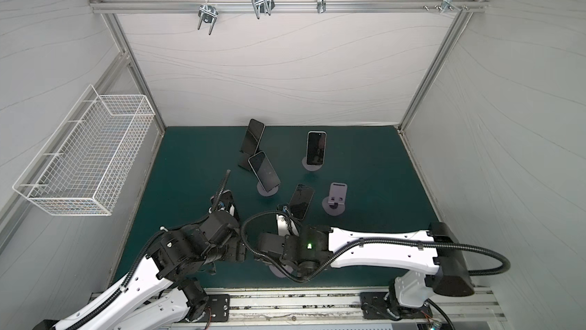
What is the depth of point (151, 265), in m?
0.464
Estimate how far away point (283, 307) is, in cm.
76.8
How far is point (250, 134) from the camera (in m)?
1.384
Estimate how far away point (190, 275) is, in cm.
49.5
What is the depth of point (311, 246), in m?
0.486
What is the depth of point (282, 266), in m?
0.508
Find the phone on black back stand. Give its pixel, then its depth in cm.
(252, 133), 138.7 cm
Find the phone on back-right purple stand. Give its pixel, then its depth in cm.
(315, 154), 103.7 cm
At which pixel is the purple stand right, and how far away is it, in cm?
(334, 204), 91.9 cm
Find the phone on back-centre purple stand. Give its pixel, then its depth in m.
(259, 162), 0.948 m
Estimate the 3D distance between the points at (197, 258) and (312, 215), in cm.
54.5
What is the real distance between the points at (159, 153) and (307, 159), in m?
0.666
